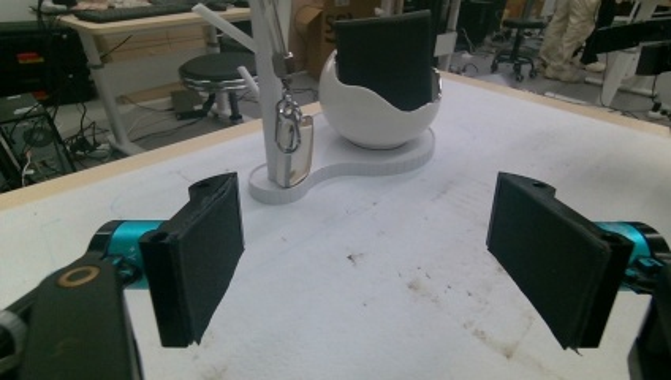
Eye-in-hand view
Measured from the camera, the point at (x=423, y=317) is 22.3 centimetres away.
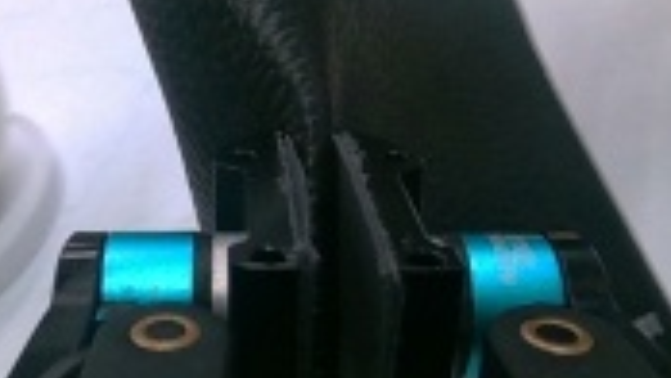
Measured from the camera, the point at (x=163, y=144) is 38.9 centimetres away.
